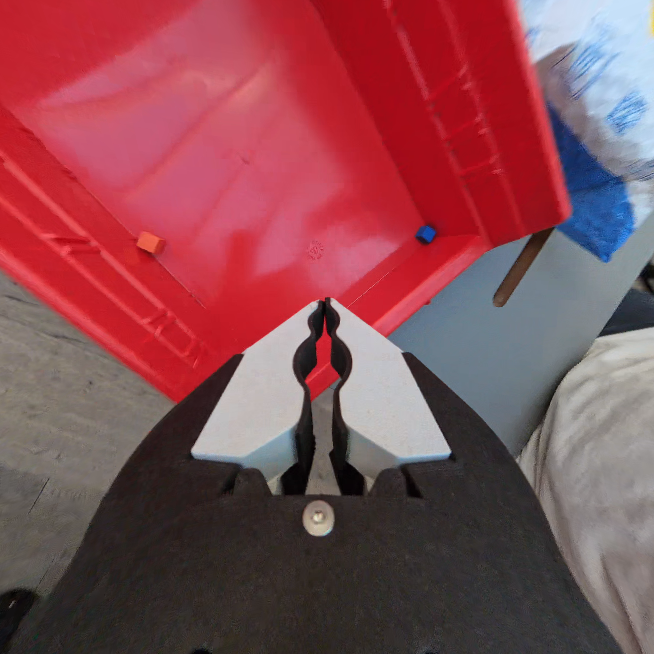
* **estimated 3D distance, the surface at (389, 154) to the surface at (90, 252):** 204 mm
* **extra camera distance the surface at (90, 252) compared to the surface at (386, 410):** 52 mm
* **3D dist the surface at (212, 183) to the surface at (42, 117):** 89 mm
